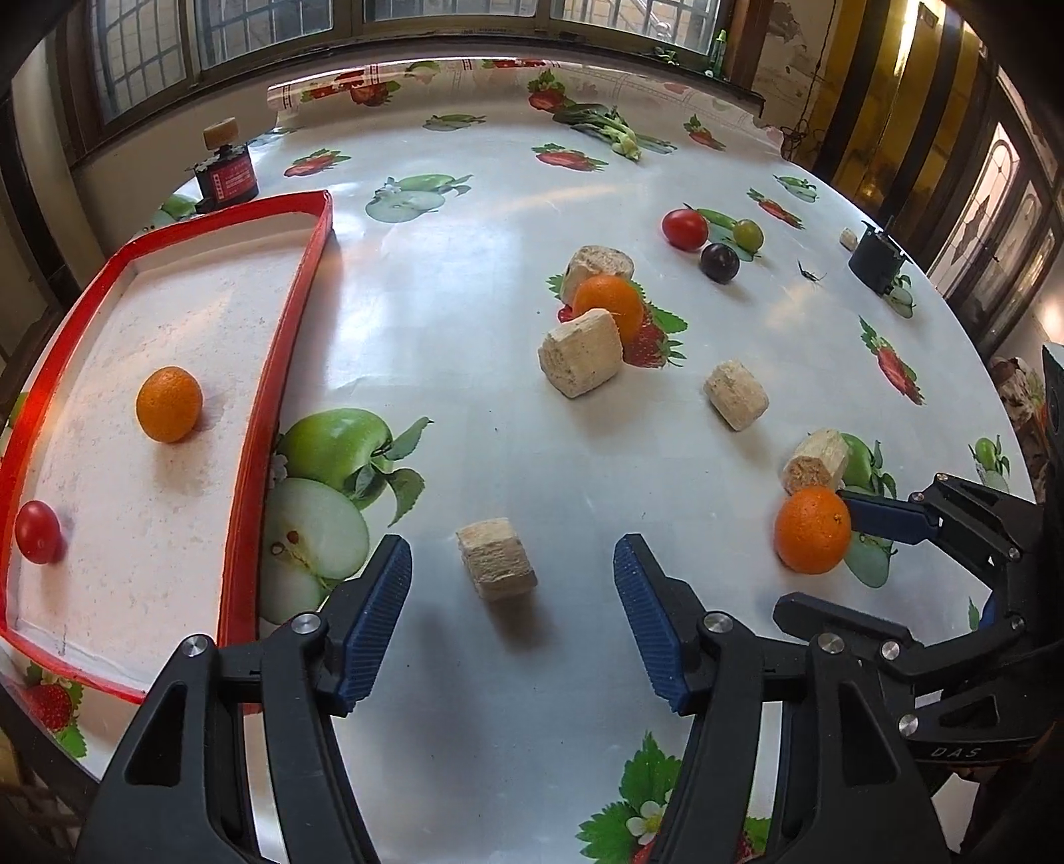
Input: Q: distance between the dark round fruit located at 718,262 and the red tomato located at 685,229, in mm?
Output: approximately 36 millimetres
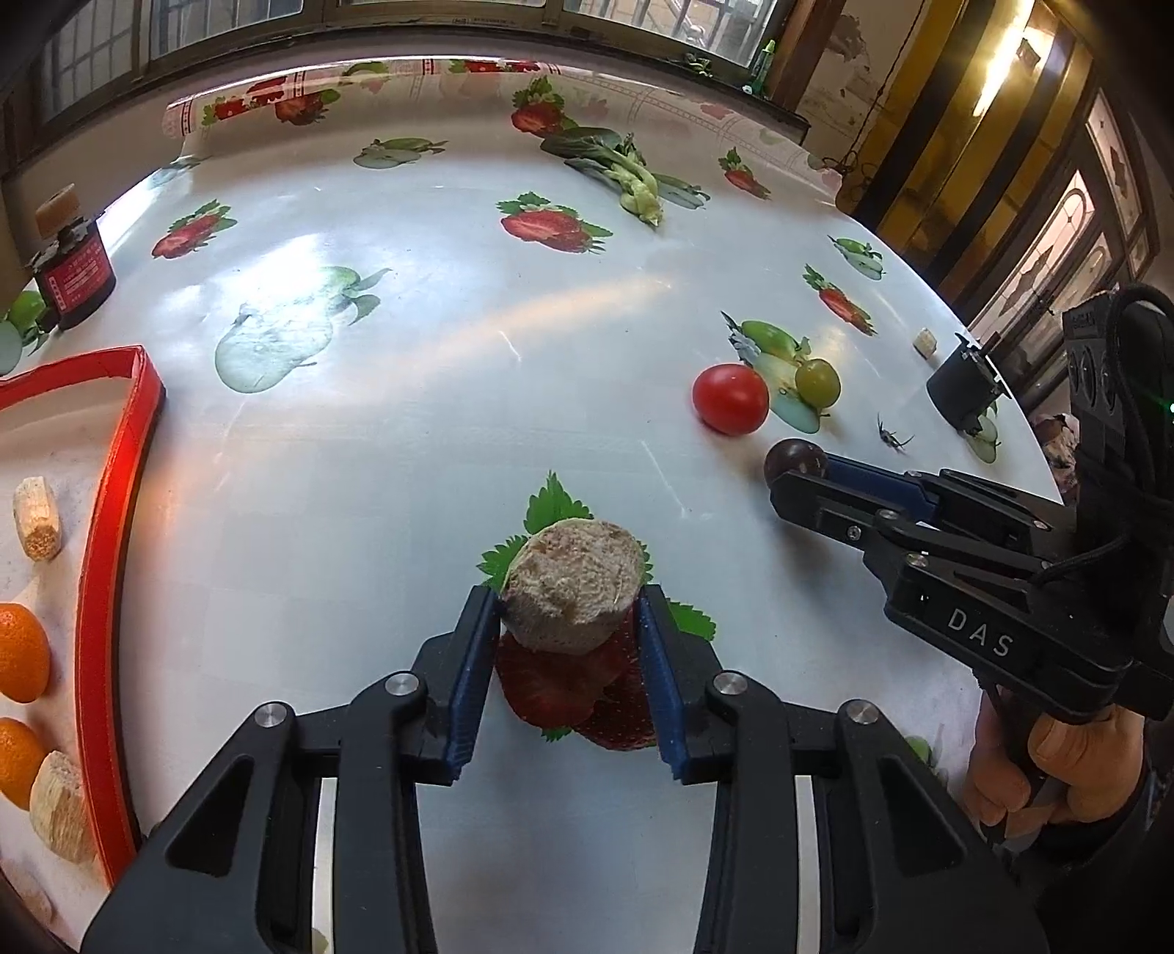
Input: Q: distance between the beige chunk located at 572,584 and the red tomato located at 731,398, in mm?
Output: approximately 112 millimetres
